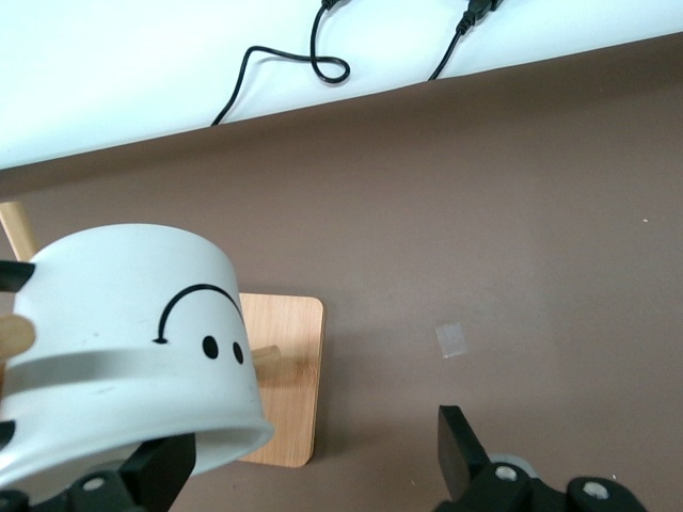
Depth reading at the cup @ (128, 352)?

0.134m.

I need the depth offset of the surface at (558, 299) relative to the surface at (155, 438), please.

0.262m.

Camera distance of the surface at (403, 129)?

0.456m.

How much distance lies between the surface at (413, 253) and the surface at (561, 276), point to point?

0.142m.

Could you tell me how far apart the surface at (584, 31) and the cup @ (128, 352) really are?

0.545m.

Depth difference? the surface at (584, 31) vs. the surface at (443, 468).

0.312m.

